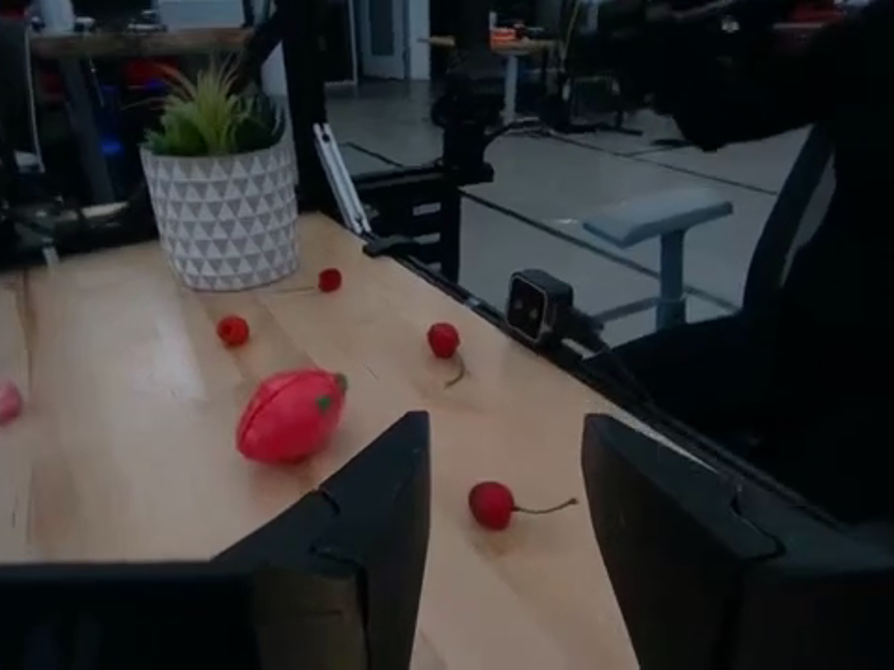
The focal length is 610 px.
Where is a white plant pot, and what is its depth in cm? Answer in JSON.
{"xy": [222, 198], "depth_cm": 53.1}
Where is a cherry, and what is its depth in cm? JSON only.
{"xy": [492, 499], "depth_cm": 31.2}
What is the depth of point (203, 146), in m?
0.54
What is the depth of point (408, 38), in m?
5.20
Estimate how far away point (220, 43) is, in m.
2.27
